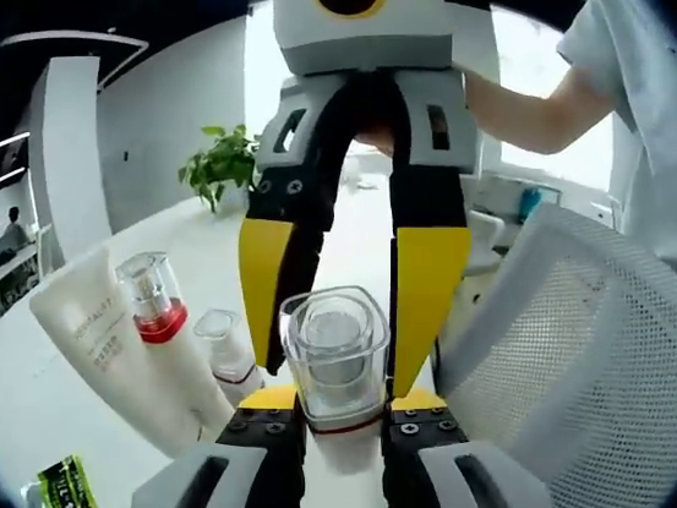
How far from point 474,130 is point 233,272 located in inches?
18.74

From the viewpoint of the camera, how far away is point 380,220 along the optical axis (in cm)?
73.8

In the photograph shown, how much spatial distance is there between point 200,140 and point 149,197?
39.38 inches

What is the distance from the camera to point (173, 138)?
7.293 feet

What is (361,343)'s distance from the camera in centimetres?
6.8

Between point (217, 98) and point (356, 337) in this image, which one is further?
point (217, 98)

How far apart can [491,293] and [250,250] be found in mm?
214

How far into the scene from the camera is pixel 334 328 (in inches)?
2.78

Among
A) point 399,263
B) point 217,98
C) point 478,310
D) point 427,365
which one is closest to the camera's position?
point 399,263

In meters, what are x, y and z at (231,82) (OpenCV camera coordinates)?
(-1.050, -1.717, 2.008)

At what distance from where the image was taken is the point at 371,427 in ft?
0.283

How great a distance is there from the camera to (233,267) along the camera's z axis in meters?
0.493

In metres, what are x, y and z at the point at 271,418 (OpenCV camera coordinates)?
(-0.025, 0.060, 0.079)

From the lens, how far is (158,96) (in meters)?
1.999

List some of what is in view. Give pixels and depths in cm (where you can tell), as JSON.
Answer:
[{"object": "clear square cap", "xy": [334, 353]}, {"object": "white mesh chair", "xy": [567, 377]}, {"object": "smaller clear-capped bottle", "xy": [223, 340]}, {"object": "cream tube", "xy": [97, 340]}, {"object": "potted plant", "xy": [219, 169], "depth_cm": 81.3}]

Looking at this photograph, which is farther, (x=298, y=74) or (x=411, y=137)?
(x=298, y=74)

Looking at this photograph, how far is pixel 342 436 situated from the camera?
84mm

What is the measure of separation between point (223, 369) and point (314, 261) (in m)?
0.109
